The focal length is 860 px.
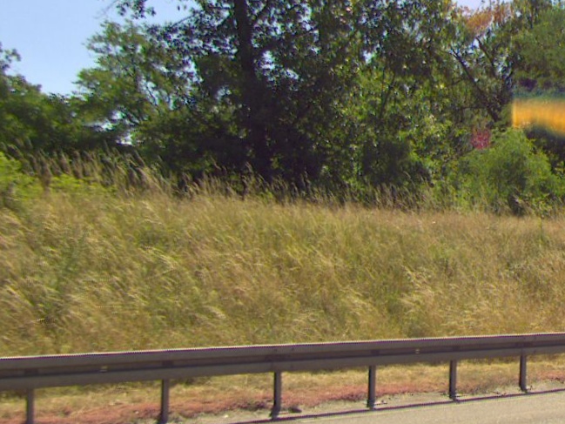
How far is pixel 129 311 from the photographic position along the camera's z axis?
40.3 feet

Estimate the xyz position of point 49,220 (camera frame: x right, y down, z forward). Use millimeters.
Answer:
(-3278, 150, 13668)

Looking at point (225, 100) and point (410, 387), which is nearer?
point (410, 387)

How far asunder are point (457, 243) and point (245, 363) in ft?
26.1

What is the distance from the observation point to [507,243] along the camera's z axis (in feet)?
59.3

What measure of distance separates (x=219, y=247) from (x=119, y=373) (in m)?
5.56

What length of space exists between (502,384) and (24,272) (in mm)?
6692

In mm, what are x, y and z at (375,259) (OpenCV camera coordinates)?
(1713, 846, 16035)

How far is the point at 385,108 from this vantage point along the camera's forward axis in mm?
32461

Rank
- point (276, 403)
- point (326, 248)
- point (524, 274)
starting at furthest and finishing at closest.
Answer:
1. point (524, 274)
2. point (326, 248)
3. point (276, 403)

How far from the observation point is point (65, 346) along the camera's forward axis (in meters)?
11.3

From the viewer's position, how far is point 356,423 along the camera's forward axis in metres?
9.21

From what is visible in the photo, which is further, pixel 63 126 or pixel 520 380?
pixel 63 126

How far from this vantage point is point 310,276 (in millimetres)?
14848

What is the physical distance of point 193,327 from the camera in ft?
40.1

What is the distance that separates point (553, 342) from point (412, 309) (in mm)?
2870

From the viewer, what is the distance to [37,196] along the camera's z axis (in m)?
14.3

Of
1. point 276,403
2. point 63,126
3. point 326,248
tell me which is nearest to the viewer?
point 276,403

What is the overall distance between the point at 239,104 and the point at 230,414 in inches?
791

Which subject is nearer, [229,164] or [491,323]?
[491,323]

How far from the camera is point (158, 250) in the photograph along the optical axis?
45.7 feet

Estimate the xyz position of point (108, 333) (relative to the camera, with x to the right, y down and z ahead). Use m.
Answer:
(-2.11, 1.47, 11.45)

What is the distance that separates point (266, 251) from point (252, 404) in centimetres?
510
